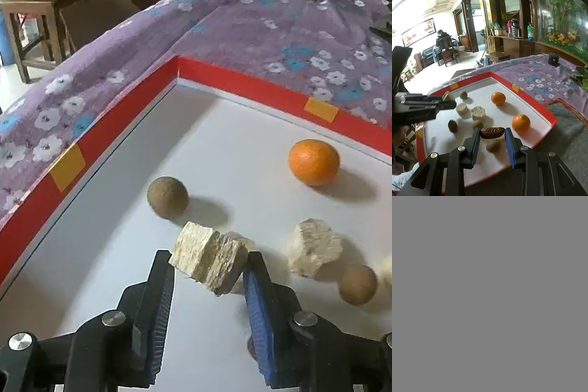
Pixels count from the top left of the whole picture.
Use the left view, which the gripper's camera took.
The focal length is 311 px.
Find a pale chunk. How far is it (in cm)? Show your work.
Position in the image: (209, 256)
Endpoints: (175, 239), (241, 272)
Size in the image = sqrt((241 - 175)^2 + (272 - 239)^2) = 74 px
Real size ≈ 2.6 cm
Distance from the camera = focal length * real size / size in the image = 311 * 2.6 / 74 = 10.9 cm
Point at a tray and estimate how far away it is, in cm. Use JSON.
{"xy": [109, 121], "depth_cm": 18.9}
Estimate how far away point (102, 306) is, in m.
0.14
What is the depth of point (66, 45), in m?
1.07
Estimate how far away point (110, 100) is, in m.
0.24
